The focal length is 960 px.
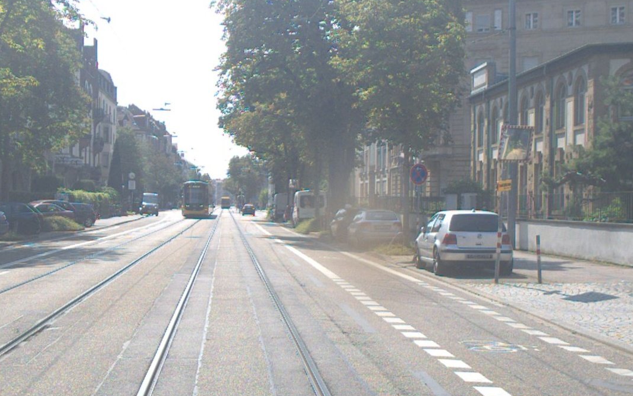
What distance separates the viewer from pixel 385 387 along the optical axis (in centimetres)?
810

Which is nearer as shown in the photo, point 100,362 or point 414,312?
point 100,362

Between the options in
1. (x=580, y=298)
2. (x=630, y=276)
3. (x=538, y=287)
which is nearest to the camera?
(x=580, y=298)

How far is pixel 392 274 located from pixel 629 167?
16861 millimetres

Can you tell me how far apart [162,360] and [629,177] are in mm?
28701

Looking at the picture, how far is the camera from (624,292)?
17.6 metres

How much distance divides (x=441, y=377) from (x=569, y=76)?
38520 millimetres

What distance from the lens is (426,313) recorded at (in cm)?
1388

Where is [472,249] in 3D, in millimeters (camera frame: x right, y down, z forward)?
(3466, 1095, 21624)

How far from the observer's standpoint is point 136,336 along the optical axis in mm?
10612

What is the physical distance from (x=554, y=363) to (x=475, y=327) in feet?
8.05

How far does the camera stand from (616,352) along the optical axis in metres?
11.1

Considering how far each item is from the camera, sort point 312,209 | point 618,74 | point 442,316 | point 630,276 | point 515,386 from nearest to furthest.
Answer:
point 515,386 → point 442,316 → point 630,276 → point 618,74 → point 312,209

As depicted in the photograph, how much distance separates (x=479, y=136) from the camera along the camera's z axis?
2404 inches

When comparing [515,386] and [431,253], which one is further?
[431,253]

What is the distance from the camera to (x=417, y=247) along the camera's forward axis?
98.3 feet

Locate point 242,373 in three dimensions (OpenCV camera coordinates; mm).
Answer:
(-666, 1497, 8569)

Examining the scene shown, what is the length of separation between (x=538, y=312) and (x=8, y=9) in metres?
27.4

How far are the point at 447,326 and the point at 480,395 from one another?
4.72 metres

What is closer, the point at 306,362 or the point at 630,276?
the point at 306,362

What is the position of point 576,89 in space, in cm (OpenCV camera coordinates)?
(1176, -469, 4452)

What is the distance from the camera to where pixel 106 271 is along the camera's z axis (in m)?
20.2

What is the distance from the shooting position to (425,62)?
28.8 metres
